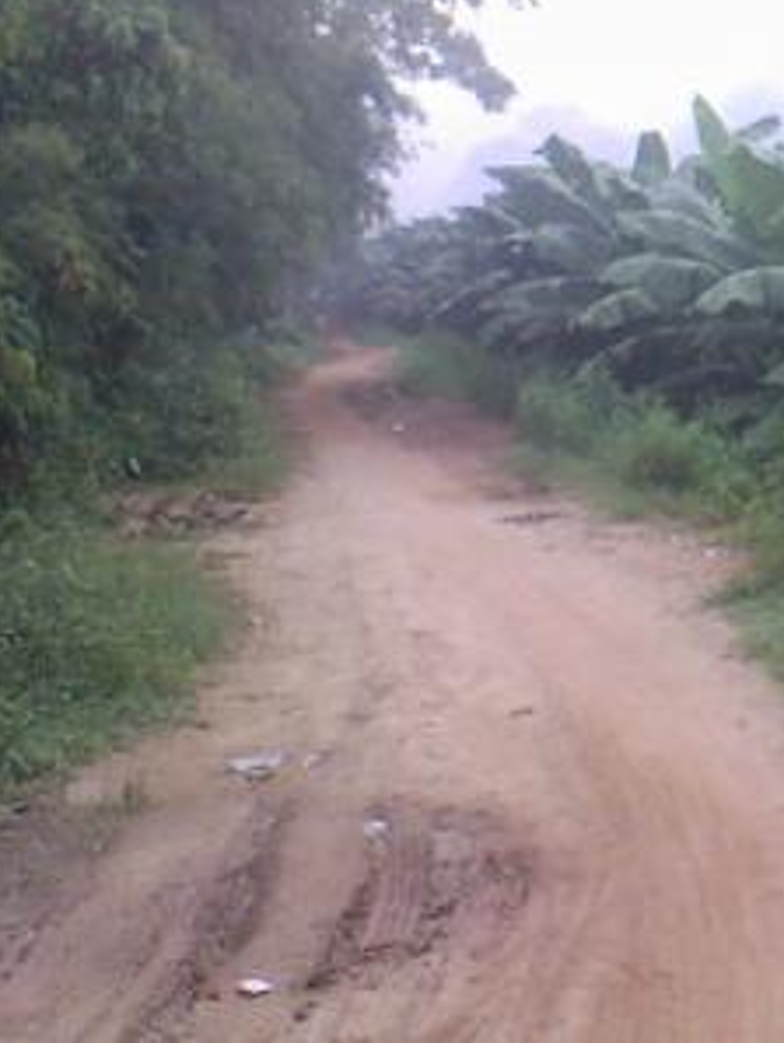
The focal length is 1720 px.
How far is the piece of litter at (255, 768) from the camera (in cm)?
625.0
